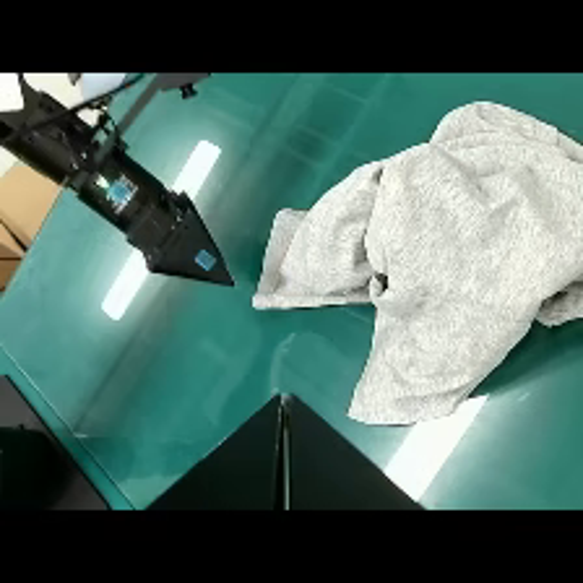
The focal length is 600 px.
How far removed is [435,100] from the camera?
0.558 meters

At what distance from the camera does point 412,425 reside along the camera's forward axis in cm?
49.7

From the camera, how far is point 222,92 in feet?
2.348

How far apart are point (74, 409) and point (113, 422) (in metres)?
0.071

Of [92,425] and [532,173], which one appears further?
[92,425]

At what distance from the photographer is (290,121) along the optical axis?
646mm

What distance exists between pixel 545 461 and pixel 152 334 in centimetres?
42.1

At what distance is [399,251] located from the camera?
0.437 metres

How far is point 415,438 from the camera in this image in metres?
0.494

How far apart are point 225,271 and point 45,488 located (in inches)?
14.57

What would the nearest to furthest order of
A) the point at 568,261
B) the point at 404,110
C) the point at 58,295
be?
1. the point at 568,261
2. the point at 404,110
3. the point at 58,295

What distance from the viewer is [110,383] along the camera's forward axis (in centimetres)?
70.4

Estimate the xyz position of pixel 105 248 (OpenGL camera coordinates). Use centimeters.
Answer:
(-19.0, 9.7, -76.6)

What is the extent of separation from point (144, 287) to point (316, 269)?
0.886ft

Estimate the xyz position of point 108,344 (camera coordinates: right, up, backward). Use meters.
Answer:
(-0.176, -0.026, -0.723)

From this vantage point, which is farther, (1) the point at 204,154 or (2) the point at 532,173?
(1) the point at 204,154

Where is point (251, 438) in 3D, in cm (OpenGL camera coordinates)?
(0.0, -2.6, -13.5)

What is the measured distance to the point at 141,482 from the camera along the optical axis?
2.112 feet

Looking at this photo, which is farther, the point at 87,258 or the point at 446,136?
the point at 87,258

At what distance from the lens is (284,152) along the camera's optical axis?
25.17 inches

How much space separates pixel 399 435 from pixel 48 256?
0.556 meters

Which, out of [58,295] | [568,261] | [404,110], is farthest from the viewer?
[58,295]

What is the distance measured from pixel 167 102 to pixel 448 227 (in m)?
0.473
